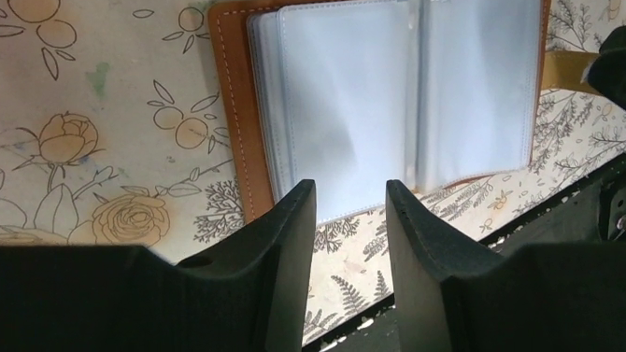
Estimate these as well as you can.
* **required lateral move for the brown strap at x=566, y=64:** Right
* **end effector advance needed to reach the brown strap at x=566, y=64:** 8 centimeters
